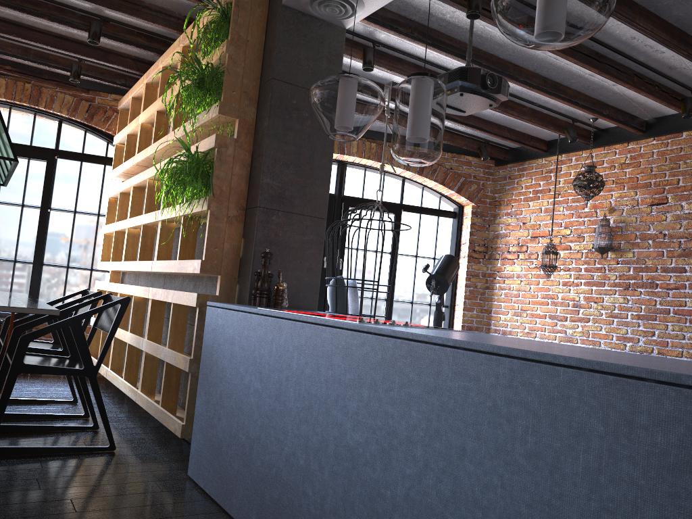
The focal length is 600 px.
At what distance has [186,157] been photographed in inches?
126

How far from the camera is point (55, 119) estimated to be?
5.63m

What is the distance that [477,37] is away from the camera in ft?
13.0

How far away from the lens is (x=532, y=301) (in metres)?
6.02

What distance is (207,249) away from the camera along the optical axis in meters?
3.06

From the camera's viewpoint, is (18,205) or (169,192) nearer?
(169,192)

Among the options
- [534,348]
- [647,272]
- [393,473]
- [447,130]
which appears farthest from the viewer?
[447,130]

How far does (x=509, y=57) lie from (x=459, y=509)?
142 inches

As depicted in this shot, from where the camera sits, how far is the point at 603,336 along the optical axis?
5.31 meters

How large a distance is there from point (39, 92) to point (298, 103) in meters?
3.51

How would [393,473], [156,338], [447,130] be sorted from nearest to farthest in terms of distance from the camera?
[393,473] < [156,338] < [447,130]

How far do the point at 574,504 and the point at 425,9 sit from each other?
3241 millimetres

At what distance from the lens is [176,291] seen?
3.33m

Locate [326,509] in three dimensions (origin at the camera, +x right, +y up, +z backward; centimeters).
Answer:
(-6, -75, -181)

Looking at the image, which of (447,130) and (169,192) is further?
(447,130)

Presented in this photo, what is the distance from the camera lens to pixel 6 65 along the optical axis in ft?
17.3

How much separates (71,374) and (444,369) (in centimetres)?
231

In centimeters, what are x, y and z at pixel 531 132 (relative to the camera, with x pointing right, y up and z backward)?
(181, 127, -584)

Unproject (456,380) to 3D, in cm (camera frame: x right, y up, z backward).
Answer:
(26, -28, -141)

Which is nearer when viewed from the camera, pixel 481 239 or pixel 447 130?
pixel 447 130

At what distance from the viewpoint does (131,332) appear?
4197 mm

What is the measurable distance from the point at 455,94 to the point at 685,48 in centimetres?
145

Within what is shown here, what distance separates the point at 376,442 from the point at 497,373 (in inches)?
19.2
